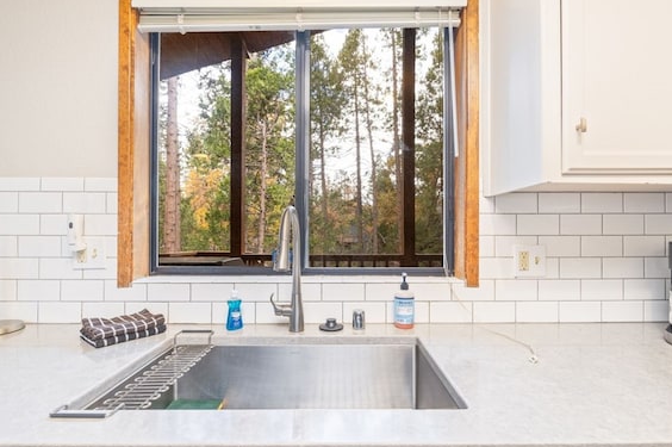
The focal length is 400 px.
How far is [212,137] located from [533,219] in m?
1.28

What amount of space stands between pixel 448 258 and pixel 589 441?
0.94m

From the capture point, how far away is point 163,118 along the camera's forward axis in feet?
5.39

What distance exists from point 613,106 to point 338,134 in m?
0.93

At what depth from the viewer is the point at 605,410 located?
74 cm

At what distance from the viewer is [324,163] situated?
1.63 meters

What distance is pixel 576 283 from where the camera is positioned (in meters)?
1.43

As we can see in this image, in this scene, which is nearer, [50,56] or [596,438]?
[596,438]

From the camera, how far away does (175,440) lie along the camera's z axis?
0.65m

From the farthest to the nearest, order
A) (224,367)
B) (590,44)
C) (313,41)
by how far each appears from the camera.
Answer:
1. (313,41)
2. (224,367)
3. (590,44)

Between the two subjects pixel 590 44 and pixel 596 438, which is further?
pixel 590 44

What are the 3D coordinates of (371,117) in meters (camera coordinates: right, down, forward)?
(0.14, -0.43, 1.65)

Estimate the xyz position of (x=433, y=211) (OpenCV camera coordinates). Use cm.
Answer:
(40, -5, 164)

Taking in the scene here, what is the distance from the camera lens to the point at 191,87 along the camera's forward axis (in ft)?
5.49

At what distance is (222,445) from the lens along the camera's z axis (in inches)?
25.3

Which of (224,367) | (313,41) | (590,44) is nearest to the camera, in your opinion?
(590,44)

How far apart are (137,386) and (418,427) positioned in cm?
67

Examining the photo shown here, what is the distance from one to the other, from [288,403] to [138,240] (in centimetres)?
81

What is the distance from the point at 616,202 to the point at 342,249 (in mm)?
1017

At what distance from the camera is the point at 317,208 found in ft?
5.33

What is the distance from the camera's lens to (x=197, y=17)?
4.79 ft

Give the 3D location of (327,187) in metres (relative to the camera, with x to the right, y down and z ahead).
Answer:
(-0.04, -0.14, 1.64)
